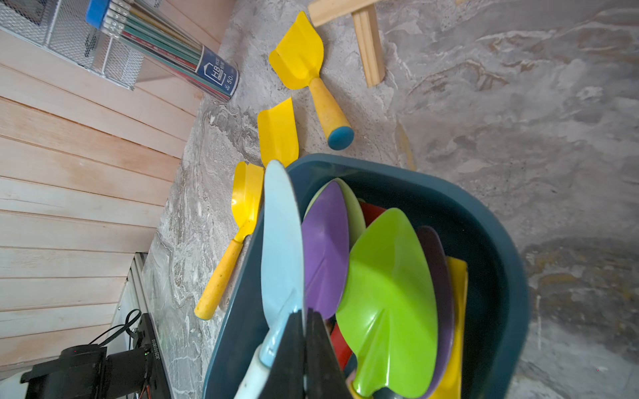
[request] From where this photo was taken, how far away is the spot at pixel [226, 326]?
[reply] Approximately 19.1 cm
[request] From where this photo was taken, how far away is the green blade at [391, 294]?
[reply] Approximately 13.0 cm
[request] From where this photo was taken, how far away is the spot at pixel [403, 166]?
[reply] Approximately 18.7 cm
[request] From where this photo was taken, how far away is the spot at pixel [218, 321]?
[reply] Approximately 31.3 cm
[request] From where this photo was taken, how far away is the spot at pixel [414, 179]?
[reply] Approximately 11.3 cm
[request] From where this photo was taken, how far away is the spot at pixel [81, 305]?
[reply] Approximately 59.2 cm
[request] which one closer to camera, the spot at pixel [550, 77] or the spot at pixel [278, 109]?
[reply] The spot at pixel [550, 77]
